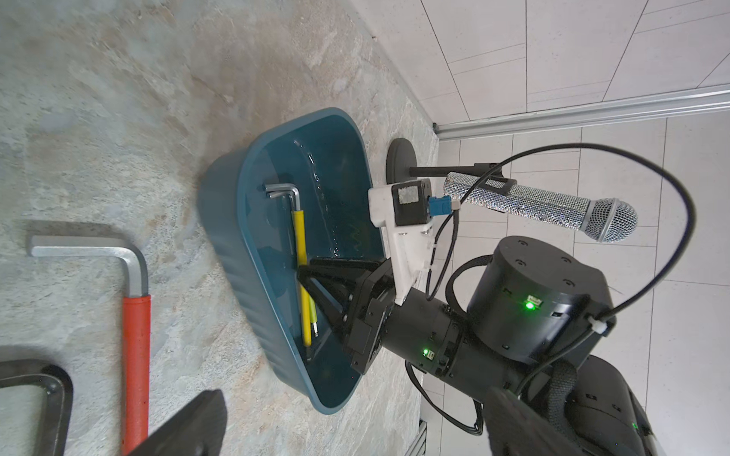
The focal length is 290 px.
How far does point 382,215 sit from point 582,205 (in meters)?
0.27

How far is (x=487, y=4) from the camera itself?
0.39m

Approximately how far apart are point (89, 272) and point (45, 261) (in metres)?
0.02

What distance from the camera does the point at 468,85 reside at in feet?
1.85

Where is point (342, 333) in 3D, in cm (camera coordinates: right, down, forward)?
(-2.0, 8.6, 24.5)

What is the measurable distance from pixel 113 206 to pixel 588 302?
0.29 meters

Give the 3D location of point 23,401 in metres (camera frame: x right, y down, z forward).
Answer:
(-0.168, 0.080, 0.134)

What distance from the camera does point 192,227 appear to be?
20.4cm

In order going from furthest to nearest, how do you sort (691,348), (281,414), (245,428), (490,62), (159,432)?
(691,348)
(490,62)
(281,414)
(245,428)
(159,432)

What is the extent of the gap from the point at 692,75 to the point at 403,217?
61.4 centimetres

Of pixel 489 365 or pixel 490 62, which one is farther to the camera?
pixel 490 62

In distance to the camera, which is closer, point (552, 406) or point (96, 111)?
point (96, 111)

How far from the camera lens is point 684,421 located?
1.765 ft

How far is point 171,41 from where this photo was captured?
0.19 meters

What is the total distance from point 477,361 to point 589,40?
47.7 centimetres

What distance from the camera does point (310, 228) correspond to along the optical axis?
1.019 ft

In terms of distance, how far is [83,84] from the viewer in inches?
5.96

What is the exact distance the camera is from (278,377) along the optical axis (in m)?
0.28

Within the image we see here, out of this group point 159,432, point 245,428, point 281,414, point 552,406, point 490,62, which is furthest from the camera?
point 490,62

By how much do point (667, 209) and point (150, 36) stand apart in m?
0.82

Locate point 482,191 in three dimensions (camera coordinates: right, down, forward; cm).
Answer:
(16.6, -4.7, 41.6)

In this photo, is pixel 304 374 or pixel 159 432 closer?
pixel 159 432

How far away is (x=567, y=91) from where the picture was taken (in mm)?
565
